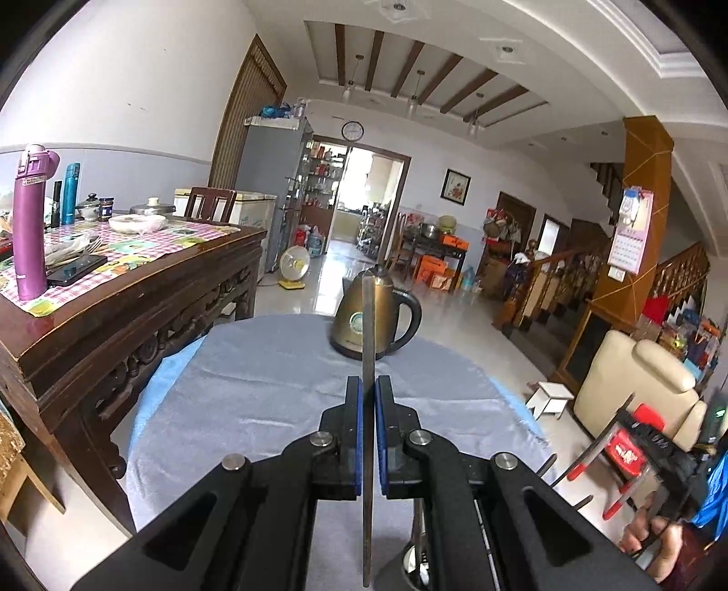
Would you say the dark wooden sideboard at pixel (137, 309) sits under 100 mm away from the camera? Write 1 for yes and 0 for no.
0
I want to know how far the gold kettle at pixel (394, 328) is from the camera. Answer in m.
approximately 0.708 m
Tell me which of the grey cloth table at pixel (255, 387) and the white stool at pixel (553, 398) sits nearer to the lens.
the grey cloth table
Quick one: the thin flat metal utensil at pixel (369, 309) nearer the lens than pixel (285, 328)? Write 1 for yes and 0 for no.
1
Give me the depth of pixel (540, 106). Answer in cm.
approximately 197.9 cm
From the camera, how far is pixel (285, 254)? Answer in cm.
approximately 261.7 cm
